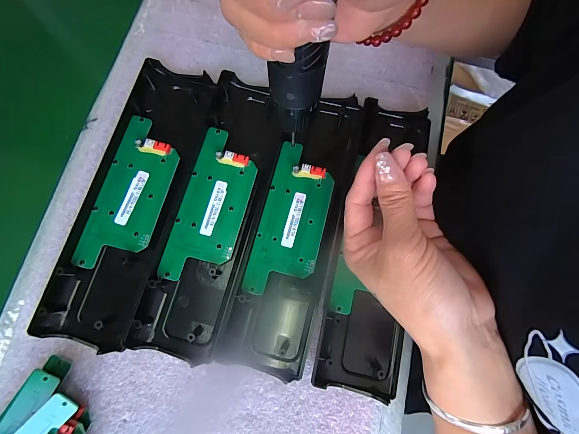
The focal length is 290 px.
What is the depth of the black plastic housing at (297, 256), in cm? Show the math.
Edge pixels: (335, 98), (284, 382)
Physical span ~ 24.9 cm
Apparent span = sqrt((335 - 284)**2 + (382 - 98)**2) = 289 px
Depth = focal length * physical span / apparent span = 290 * 24.9 / 289 = 25.0 cm
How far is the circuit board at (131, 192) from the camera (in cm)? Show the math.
Edge pixels: (149, 119), (88, 269)
Physical span ~ 13.9 cm
Apparent span = sqrt((149 - 88)**2 + (269 - 119)**2) = 162 px
Depth = focal length * physical span / apparent span = 290 * 13.9 / 162 = 24.9 cm
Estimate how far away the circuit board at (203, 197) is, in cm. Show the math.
Edge pixels: (225, 131), (171, 281)
Physical span ~ 13.8 cm
Apparent span = sqrt((225 - 171)**2 + (281 - 131)**2) = 159 px
Depth = focal length * physical span / apparent span = 290 * 13.8 / 159 = 25.2 cm
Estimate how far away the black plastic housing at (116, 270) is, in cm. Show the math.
Edge pixels: (183, 74), (74, 340)
Physical span ~ 24.9 cm
Apparent span = sqrt((183 - 74)**2 + (340 - 74)**2) = 287 px
Depth = focal length * physical span / apparent span = 290 * 24.9 / 287 = 25.2 cm
